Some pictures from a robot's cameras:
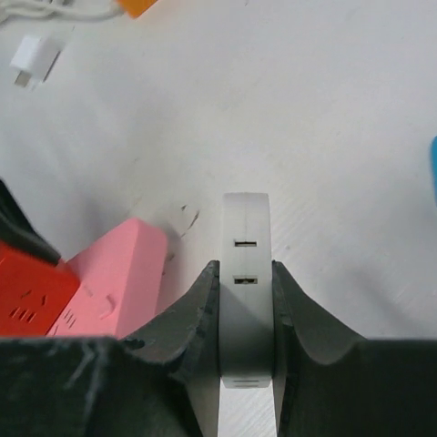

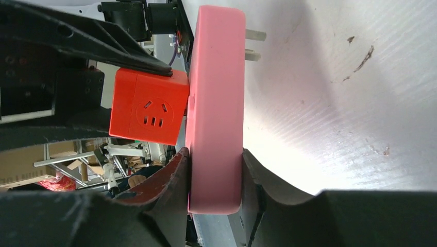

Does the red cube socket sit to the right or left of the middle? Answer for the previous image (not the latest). left
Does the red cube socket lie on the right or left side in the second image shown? left
